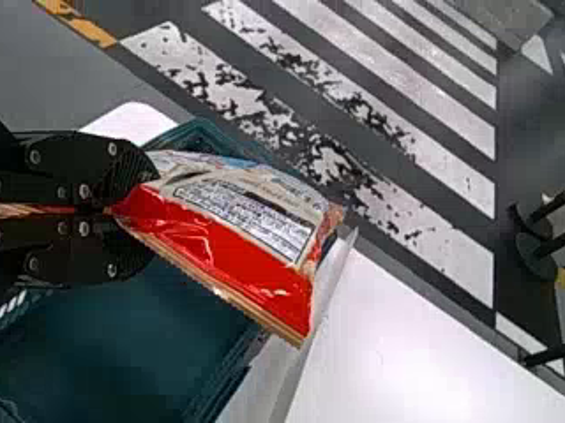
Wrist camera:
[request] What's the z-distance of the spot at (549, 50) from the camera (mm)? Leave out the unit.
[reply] 6455
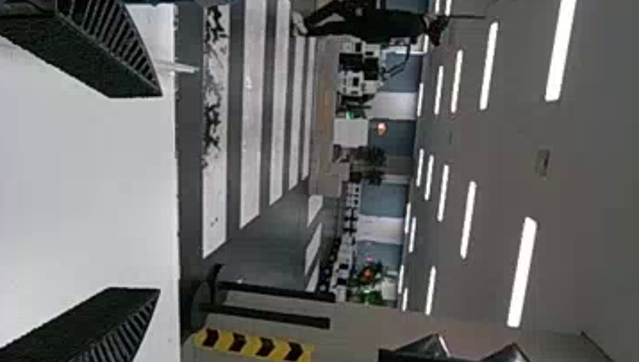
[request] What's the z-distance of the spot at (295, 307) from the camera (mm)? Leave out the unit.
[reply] 3101
